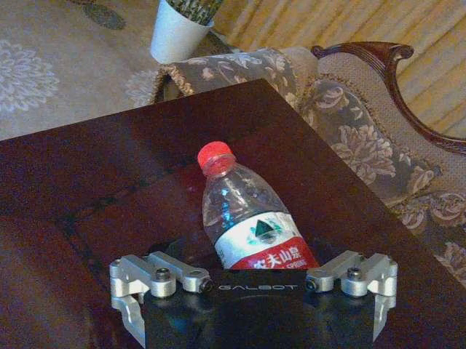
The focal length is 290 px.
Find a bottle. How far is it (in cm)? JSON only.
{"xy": [246, 222], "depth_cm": 20.2}
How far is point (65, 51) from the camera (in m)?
1.439
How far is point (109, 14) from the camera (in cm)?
181.6
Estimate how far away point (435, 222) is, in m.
1.198
